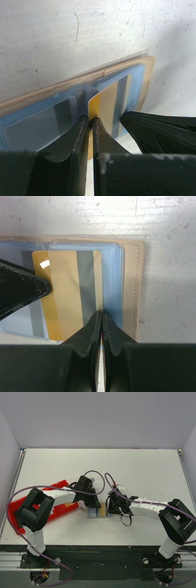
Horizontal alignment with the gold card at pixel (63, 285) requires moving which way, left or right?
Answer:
left
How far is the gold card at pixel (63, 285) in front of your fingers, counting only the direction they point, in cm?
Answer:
1.6 cm
